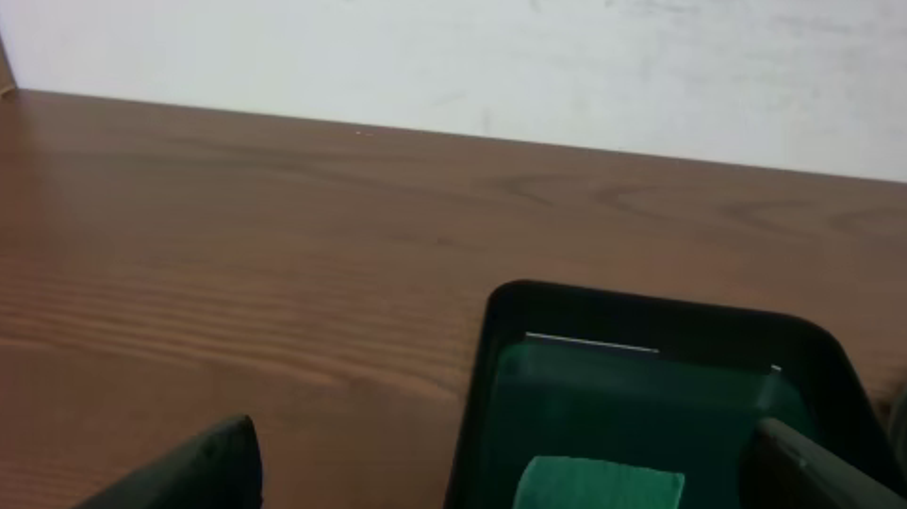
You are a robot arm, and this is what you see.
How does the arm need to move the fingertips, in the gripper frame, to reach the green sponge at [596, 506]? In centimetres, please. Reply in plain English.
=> 3.7 cm right, 12.7 cm down and 9.5 cm forward from the fingertips.
